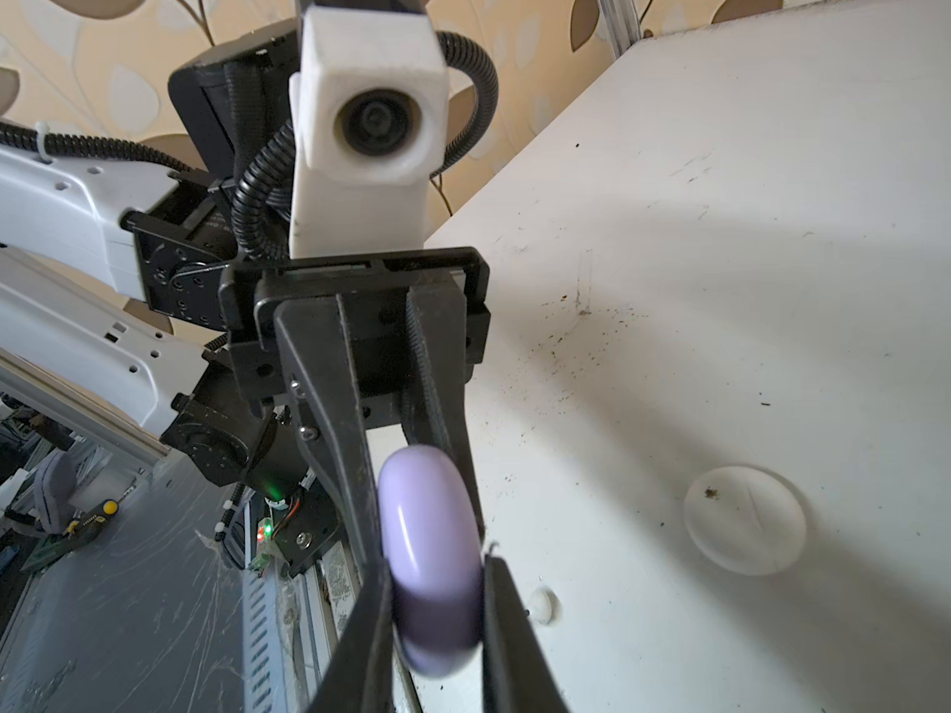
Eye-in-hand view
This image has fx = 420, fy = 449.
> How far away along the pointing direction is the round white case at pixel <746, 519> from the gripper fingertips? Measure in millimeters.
95 mm.
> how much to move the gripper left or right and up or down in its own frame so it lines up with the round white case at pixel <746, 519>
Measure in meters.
0.161 m to the right / 0.081 m down.
